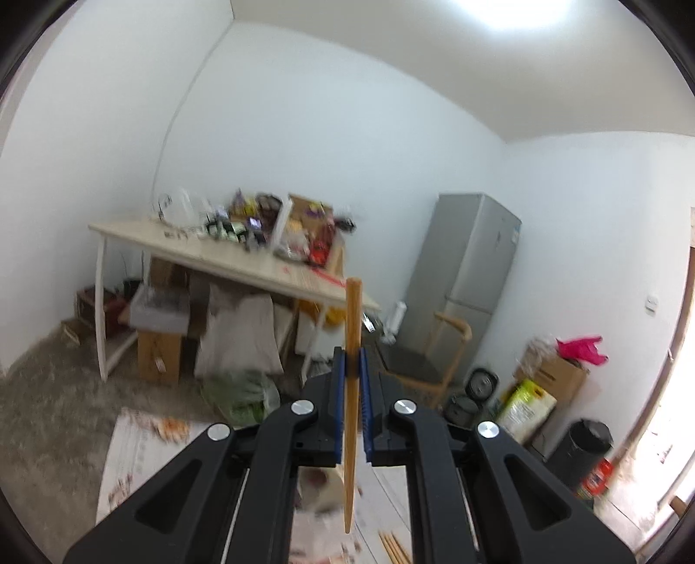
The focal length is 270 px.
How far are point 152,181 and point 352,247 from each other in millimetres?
1872

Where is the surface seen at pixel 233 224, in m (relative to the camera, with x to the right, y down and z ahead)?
(-0.616, -0.367, 1.320)

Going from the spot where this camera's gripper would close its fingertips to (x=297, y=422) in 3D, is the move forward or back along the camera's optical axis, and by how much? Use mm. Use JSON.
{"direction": "back", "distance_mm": 59}

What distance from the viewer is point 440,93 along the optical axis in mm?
2094

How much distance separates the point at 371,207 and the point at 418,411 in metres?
2.27

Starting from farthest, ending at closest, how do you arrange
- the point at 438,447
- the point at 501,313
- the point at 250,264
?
the point at 501,313 > the point at 250,264 > the point at 438,447

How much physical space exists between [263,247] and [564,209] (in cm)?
235.9

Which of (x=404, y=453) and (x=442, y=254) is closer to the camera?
(x=404, y=453)

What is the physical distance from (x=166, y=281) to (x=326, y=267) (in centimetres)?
101.7

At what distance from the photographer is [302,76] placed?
1736 mm

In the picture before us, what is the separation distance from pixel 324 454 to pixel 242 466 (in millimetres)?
26

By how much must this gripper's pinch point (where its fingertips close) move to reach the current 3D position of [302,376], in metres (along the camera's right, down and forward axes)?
(-0.282, 0.488, 1.459)

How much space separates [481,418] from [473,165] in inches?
94.95

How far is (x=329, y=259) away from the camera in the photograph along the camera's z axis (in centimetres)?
140.6

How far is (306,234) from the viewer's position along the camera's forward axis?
1.67 m

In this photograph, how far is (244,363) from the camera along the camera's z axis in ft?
4.58

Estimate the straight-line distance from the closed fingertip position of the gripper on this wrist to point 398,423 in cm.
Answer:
5.9

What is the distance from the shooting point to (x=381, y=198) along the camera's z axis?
2211 millimetres

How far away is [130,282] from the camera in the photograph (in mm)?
1547

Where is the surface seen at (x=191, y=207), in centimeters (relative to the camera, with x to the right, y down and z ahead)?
(-77.6, -42.1, 111.4)

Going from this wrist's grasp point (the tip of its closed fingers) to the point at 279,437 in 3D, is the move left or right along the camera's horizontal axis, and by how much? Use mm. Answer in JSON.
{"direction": "left", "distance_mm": 19}

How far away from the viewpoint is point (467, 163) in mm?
2336

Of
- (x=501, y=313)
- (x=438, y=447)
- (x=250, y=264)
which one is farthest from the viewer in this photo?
(x=501, y=313)

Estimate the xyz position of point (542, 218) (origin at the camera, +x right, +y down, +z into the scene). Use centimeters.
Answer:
(174.1, -66.4, 186.5)

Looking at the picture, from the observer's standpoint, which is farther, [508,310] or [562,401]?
[508,310]

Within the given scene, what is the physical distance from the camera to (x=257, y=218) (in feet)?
5.56

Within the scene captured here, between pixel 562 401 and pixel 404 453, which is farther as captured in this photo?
pixel 562 401
